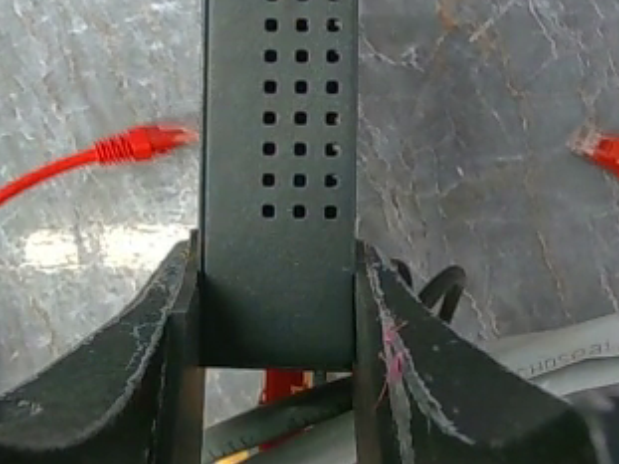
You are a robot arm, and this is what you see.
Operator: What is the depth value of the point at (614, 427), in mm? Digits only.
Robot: 36
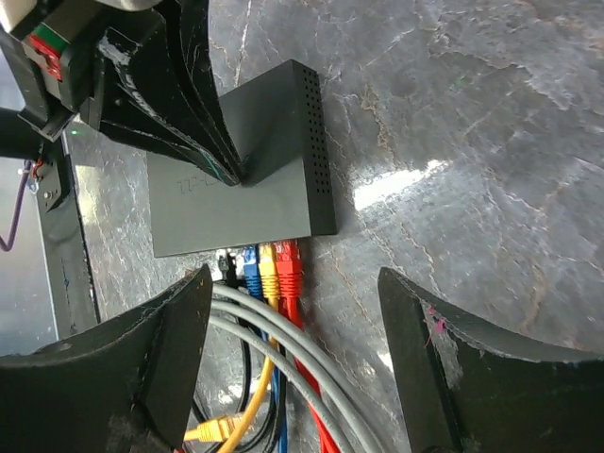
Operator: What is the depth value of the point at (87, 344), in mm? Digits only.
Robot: 75
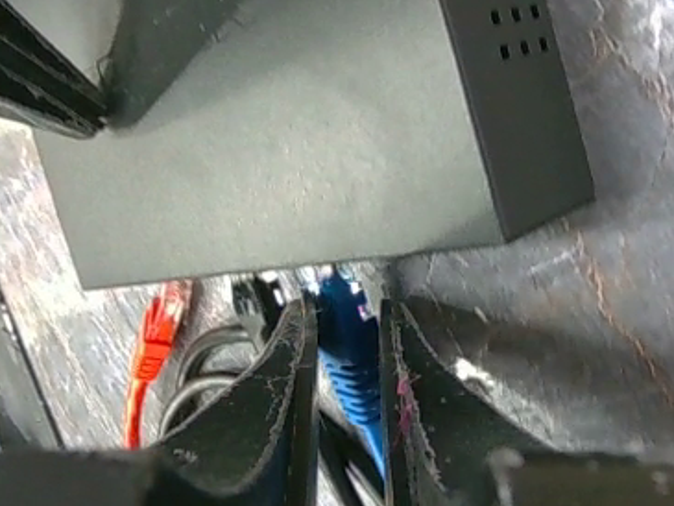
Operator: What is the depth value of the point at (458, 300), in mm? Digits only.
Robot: 142
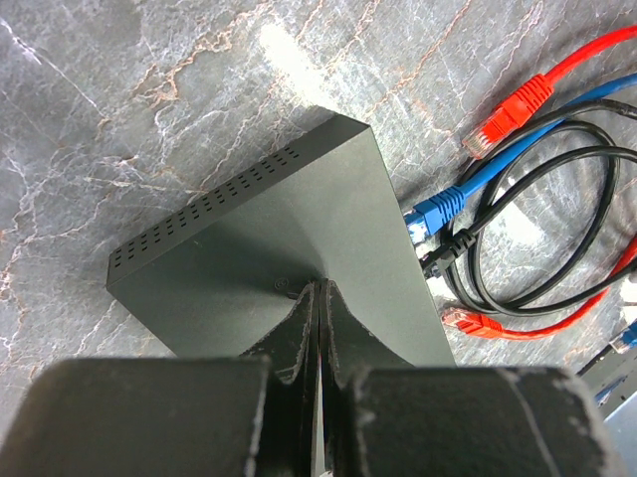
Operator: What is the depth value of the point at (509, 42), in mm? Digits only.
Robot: 167
